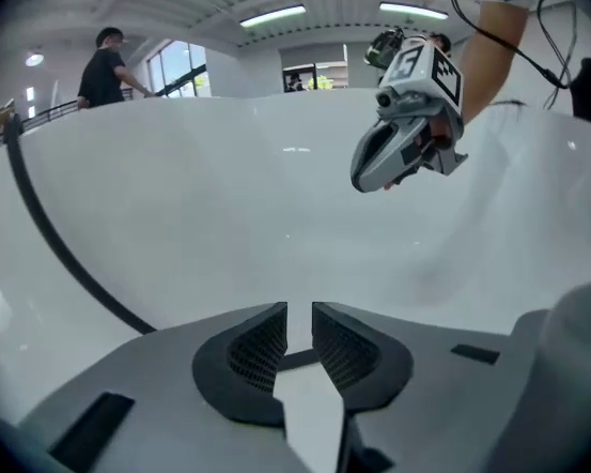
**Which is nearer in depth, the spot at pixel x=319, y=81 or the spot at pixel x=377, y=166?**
The spot at pixel x=377, y=166

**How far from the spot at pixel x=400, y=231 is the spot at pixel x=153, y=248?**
62 cm

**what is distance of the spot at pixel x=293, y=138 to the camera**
45 cm

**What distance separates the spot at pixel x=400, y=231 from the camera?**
46 cm

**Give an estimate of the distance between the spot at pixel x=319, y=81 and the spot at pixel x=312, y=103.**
485 cm

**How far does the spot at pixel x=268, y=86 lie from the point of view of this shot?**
349 cm

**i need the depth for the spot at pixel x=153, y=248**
22 cm

